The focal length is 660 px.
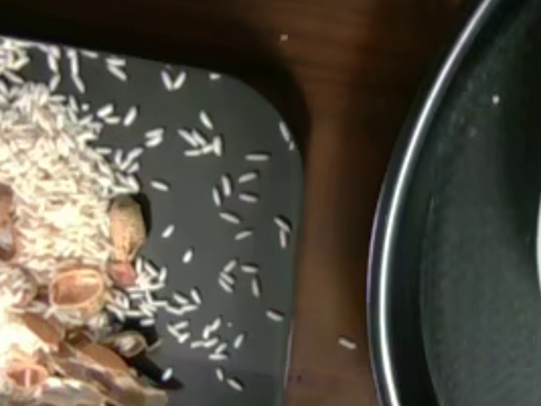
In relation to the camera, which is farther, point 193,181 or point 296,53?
point 193,181

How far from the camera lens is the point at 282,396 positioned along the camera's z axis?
0.259 metres

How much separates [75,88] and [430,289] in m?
0.135

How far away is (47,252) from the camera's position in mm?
253

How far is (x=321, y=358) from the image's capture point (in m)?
0.250

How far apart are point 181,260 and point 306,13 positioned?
10.0 centimetres

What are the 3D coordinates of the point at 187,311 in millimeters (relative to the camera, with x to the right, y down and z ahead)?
(-30, 41, 256)

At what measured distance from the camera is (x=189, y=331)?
25.9cm

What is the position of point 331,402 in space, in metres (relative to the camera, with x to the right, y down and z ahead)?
(0.024, 0.078, 0.257)

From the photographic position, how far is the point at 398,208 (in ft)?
0.636

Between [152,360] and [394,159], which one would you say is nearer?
[394,159]

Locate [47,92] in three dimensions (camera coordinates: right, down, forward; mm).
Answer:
(-71, -36, 235)

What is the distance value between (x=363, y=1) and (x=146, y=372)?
0.547ft

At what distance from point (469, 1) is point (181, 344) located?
0.547 ft

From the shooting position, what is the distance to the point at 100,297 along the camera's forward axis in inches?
10.10

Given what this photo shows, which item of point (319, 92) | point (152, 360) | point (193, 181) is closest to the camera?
point (319, 92)

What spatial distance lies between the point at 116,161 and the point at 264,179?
0.052m

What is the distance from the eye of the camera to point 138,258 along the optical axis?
0.251m

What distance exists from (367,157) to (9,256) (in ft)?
0.432

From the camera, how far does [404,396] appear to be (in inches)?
8.78

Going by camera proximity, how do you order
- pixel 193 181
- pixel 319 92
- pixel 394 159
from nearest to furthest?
pixel 394 159 → pixel 319 92 → pixel 193 181

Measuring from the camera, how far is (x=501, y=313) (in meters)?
0.218

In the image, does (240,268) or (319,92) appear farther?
(240,268)
